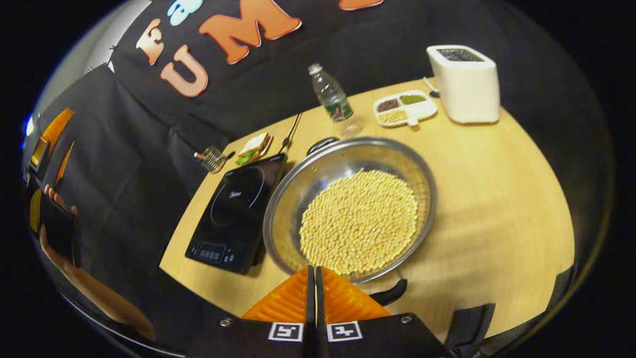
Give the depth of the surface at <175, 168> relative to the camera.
~99.7 cm
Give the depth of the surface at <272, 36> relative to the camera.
~54.3 cm
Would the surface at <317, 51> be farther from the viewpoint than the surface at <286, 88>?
no
